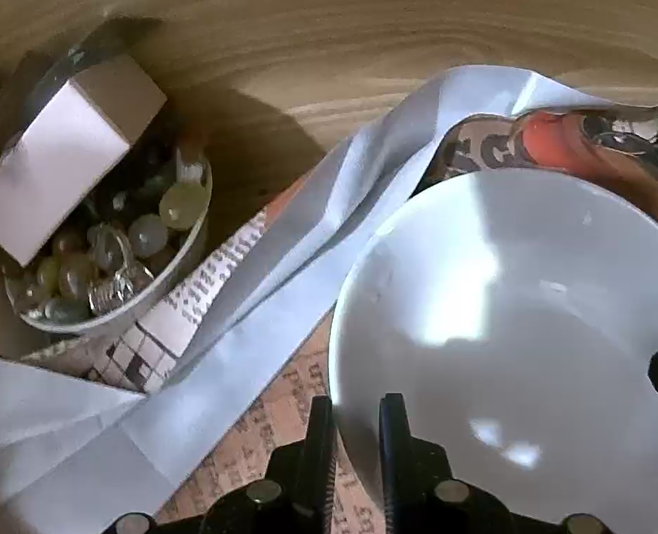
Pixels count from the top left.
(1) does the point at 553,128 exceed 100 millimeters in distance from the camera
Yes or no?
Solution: yes
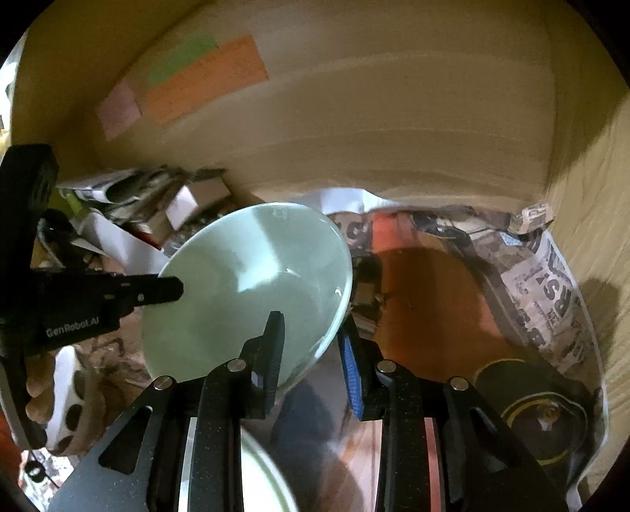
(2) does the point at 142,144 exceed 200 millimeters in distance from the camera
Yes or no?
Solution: yes
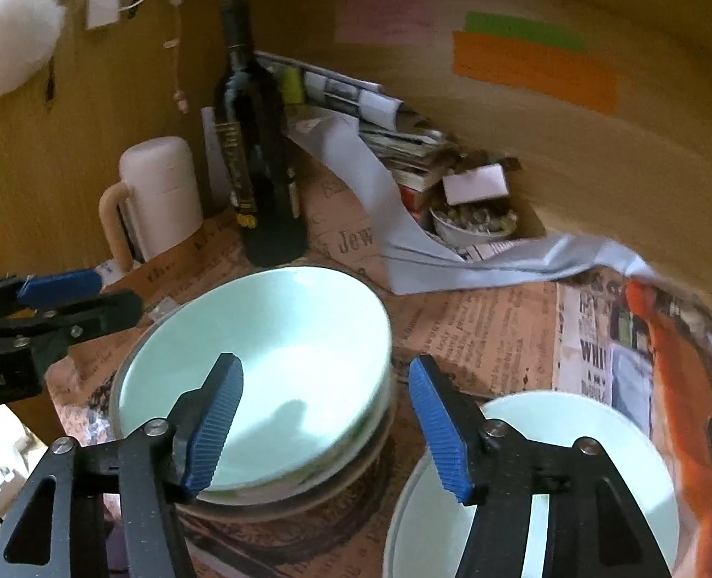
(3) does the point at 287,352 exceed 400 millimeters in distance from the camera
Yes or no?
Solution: no
